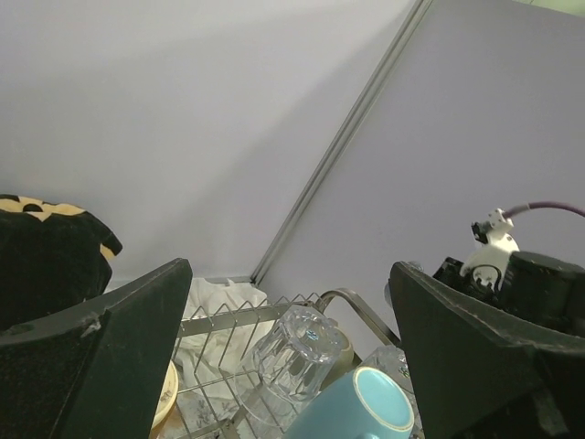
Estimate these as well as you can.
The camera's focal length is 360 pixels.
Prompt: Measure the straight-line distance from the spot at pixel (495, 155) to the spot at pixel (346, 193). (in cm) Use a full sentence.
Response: The distance separating the spot at pixel (495, 155) and the spot at pixel (346, 193) is roughly 37.1 cm.

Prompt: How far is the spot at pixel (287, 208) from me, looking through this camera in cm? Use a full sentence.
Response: Measured from the camera, the spot at pixel (287, 208) is 106.0 cm away.

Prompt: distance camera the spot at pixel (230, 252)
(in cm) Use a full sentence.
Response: The range from the camera to the spot at pixel (230, 252) is 103.5 cm.

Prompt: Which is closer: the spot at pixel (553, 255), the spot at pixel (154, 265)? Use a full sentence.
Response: The spot at pixel (553, 255) and the spot at pixel (154, 265) differ in depth, and the closer of them is the spot at pixel (553, 255).

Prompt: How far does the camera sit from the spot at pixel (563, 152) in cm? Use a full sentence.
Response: The picture puts the spot at pixel (563, 152) at a depth of 64.0 cm.

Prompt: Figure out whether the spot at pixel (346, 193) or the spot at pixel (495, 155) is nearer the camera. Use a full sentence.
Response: From the camera's viewpoint, the closer of the spot at pixel (495, 155) and the spot at pixel (346, 193) is the spot at pixel (495, 155).

